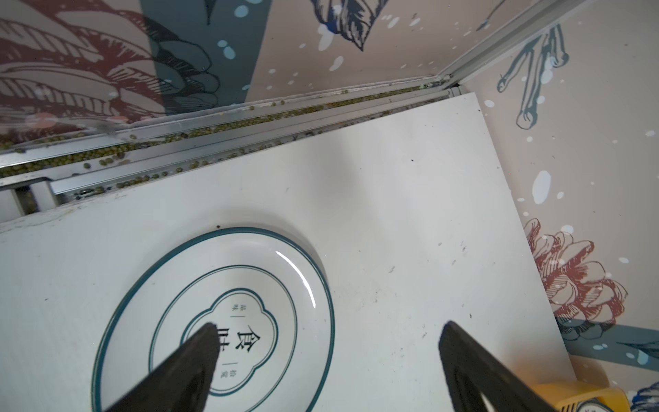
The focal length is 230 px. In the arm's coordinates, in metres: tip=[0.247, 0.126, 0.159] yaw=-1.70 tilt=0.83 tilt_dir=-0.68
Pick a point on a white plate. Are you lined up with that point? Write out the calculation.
White plate: at (239, 278)
Going straight down, the gripper lands at: (249, 290)
Offset right in the image ≈ -0.009 m
Offset up in the image ≈ 0.011 m
Image right, in the arm's axes = (cos(yaw), sin(yaw)) = (cos(-1.70), sin(-1.70)) = (-0.129, -0.992)
Image up, in the arm's axes = (-sin(yaw), cos(yaw)) = (0.992, -0.129)
Move = offset right * image right + offset up * image up = -0.009 * (-0.129, -0.992) + 0.011 * (0.992, -0.129) = (0.012, 0.008) m
Target = tip + move = (0.247, 0.126) + (0.012, 0.008) = (0.259, 0.134) m
Length of the move = sqrt(0.012^2 + 0.008^2) = 0.014 m
Lined up (within 0.02 m)? 0.014 < 0.02, so yes
